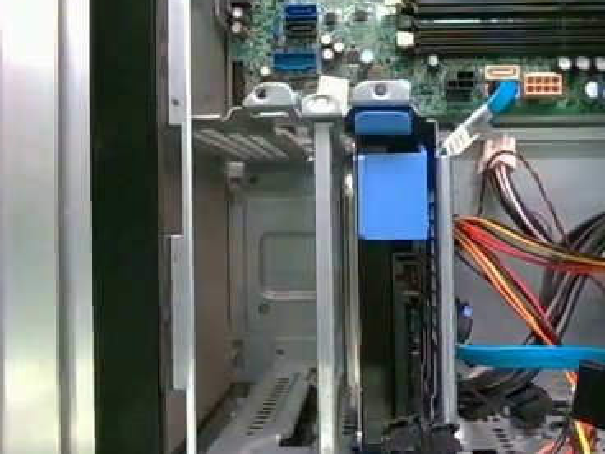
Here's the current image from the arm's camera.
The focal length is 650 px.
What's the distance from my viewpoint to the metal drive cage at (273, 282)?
0.354 meters.
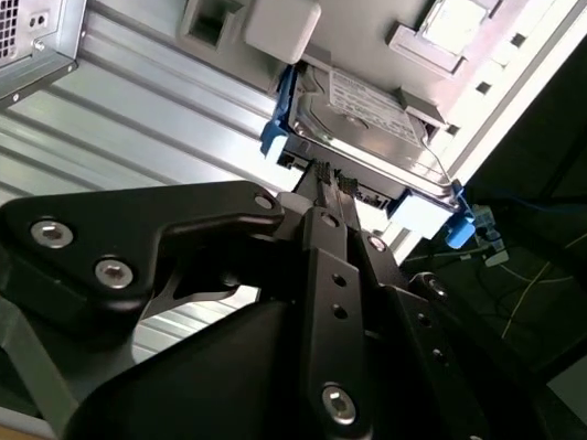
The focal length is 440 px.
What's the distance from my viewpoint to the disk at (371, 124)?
0.250 meters.
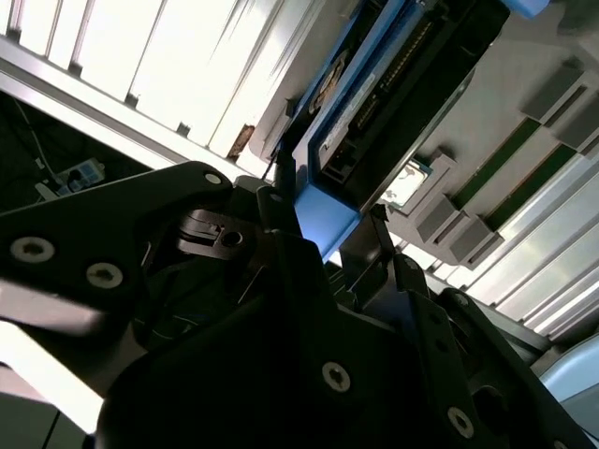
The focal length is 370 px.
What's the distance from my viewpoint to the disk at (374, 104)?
0.119 meters.
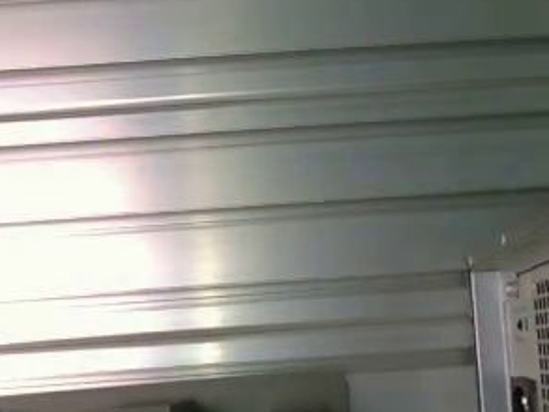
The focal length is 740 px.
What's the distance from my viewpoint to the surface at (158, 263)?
0.384 meters.
